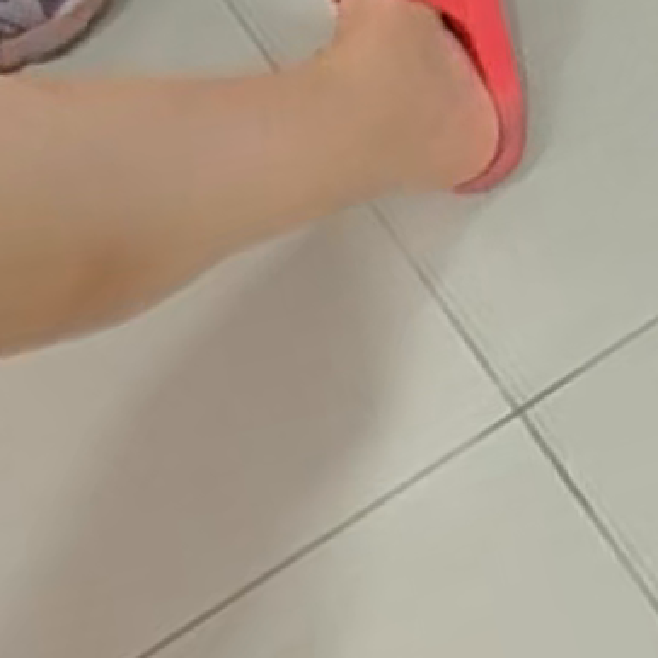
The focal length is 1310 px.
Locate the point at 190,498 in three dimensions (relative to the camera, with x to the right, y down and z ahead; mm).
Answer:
(-70, 86, 712)

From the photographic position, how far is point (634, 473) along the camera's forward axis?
0.689m

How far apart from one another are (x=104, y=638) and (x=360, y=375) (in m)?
0.181

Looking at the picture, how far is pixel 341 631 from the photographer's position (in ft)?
2.221

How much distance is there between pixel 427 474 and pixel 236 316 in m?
0.139

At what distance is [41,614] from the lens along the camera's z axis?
0.699 metres

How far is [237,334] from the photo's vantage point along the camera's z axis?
0.739m

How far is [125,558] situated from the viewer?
70.2 cm

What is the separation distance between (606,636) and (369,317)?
0.688 feet

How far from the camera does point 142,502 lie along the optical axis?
2.337ft

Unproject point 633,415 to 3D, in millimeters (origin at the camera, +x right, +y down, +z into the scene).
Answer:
(163, 47, 700)

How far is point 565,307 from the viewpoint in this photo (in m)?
0.725

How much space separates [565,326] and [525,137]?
0.115 m

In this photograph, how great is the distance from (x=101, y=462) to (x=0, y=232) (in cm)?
23.5

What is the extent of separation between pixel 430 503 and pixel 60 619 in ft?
0.629

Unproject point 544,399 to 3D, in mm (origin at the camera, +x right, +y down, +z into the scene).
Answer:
(117, 38, 710)

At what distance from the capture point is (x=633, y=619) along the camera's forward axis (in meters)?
0.659

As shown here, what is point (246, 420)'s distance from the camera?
2.373 ft
